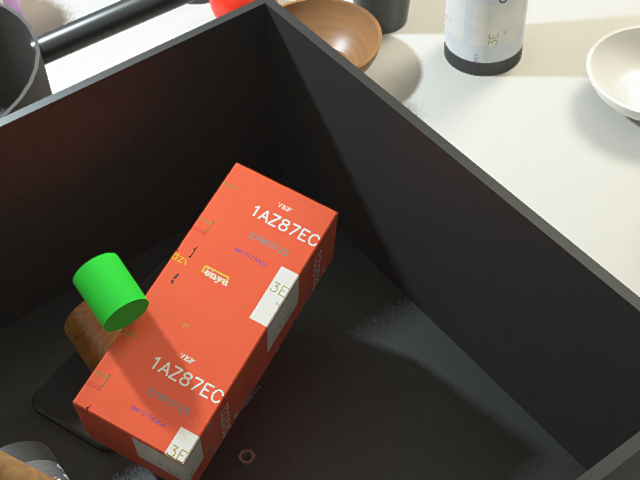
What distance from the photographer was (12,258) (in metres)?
0.736

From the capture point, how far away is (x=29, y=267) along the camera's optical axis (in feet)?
2.462

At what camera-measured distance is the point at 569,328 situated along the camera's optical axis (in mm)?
610

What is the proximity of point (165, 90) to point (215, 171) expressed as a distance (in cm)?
9.7

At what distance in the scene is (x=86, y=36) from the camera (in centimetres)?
81.2

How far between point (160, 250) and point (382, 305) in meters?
0.175

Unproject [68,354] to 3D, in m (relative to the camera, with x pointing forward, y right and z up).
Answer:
(0.752, -0.175, -0.080)

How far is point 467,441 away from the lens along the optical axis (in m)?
0.692

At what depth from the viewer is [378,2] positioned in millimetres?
948

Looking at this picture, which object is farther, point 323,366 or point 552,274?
point 323,366

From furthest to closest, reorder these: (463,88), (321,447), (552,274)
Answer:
(463,88), (321,447), (552,274)

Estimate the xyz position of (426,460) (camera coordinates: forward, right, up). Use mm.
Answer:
(684, 67, -140)

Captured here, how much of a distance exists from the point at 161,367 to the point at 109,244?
0.643ft

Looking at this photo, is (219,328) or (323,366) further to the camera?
(323,366)

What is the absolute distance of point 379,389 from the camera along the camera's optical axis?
0.721 meters

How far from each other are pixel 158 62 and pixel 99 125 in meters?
0.057

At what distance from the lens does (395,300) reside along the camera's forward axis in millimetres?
771
